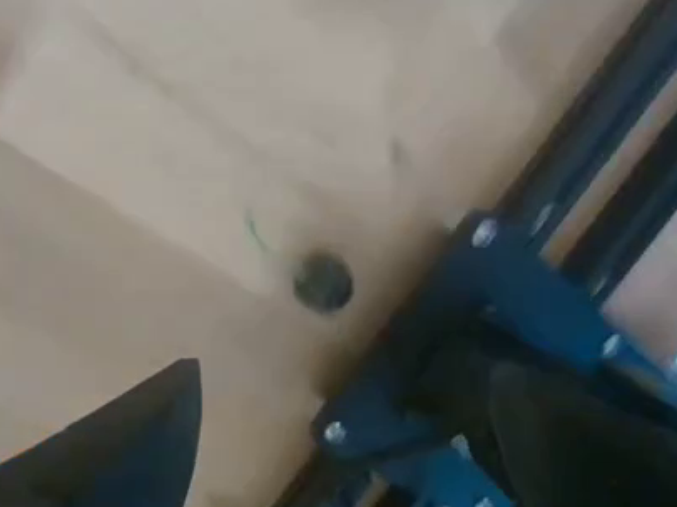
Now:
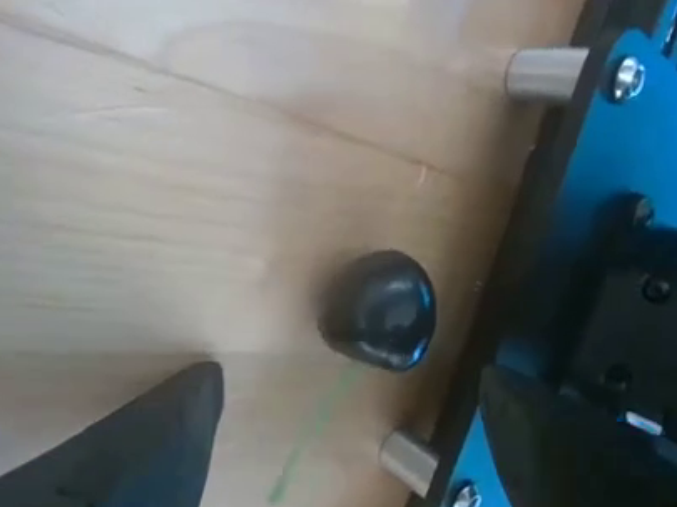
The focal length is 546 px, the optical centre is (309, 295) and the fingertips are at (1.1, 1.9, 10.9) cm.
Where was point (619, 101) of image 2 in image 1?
[475, 246]
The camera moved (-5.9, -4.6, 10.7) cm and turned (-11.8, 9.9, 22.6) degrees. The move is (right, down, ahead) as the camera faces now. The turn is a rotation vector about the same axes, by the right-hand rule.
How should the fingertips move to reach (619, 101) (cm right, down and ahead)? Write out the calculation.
Match in image 1: (475, 246)
Lens distortion: small
Without the rotation = (475, 246) rotated by (11.8, -9.9, -22.6) degrees = (330, 91)
Disparity in x = 330 - 619 = -289 px
Pixels from centre = 330 - 309 = 21 px
Depth = (focal length * move right - pixels from centre * move ahead) / disparity = (546 * (-5.9) - 21 * 10.7) / (-289) = (-3221.4 - 224.7) / (-289) = -3446.1 / (-289) = 11.9 cm
Right of the camera = (x - centre x) * depth / focal length = (619 - 309) * 11.9 / 546 = 6.8 cm
Down from the camera = (y - centre y) * depth / focal length = (101 - 295) * 11.9 / 546 = -4.2 cm
From the fingertips = (right, down, depth) - fingertips = (6.8, -4.2, 11.9) - (1.1, 1.9, 10.9) = (5.7, -6.1, 1.0) cm
Is that point where the fingertips would close? no
